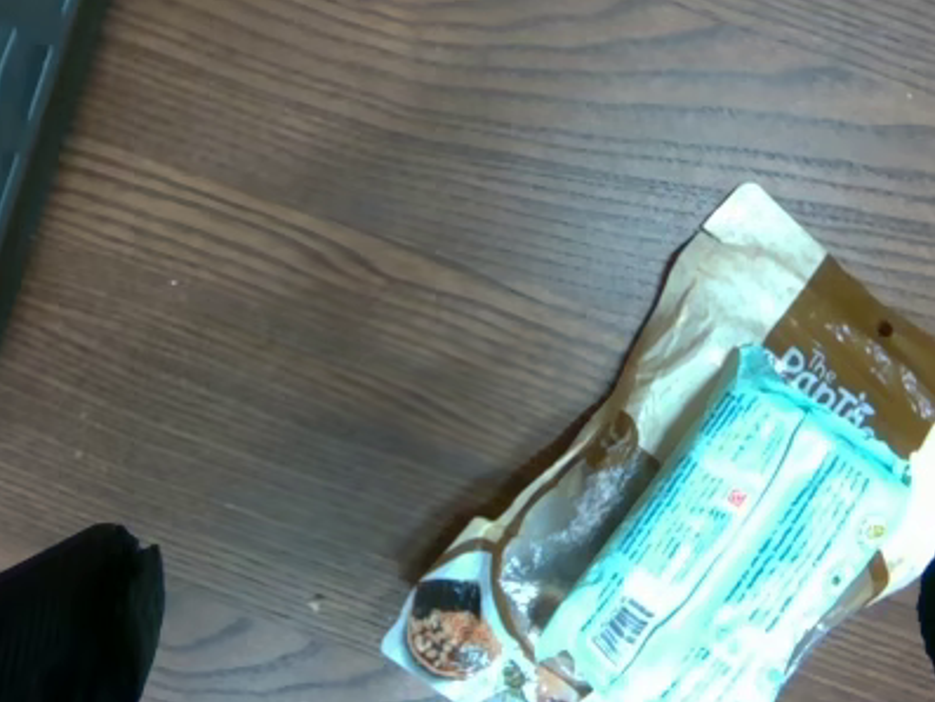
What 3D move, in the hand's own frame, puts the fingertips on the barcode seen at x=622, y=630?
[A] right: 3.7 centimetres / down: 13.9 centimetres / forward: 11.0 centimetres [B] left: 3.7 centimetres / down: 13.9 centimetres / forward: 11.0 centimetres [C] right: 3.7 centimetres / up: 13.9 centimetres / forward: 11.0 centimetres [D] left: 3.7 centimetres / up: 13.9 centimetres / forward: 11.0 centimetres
[A]

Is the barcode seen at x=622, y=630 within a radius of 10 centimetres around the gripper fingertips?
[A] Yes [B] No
[B]

